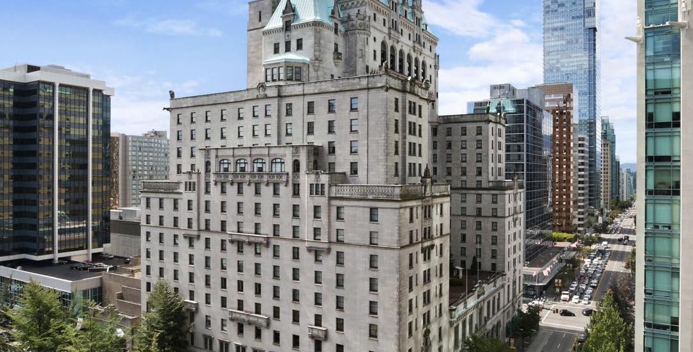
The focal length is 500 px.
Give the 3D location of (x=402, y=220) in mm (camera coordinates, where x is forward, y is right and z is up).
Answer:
(59549, 6561, -5314)

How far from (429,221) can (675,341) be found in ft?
100

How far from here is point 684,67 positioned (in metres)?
42.7

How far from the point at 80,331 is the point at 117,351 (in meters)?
8.75

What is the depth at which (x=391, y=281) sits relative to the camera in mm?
59064

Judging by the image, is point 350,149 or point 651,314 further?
point 350,149

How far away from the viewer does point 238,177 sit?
72.3 meters

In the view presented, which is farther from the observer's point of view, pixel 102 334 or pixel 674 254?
pixel 102 334

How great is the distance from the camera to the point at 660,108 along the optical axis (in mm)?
44209

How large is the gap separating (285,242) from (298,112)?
61.0 ft

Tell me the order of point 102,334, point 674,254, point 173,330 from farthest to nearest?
1. point 173,330
2. point 102,334
3. point 674,254

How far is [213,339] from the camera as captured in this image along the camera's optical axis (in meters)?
74.2

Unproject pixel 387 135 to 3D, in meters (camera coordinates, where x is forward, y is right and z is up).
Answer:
(65.22, 5.35, 5.27)

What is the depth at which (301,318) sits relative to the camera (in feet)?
215

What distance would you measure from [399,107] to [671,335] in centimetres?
3964

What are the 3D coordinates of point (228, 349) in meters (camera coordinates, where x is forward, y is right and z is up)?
(72.53, -17.02, -24.98)

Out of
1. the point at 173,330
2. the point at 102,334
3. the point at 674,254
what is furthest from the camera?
the point at 173,330

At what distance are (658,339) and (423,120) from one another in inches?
1622

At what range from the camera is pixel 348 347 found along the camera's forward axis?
61.8 meters

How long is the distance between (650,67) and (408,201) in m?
28.5

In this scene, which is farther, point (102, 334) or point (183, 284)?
point (183, 284)

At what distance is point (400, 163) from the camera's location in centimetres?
6797

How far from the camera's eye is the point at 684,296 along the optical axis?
42948 millimetres
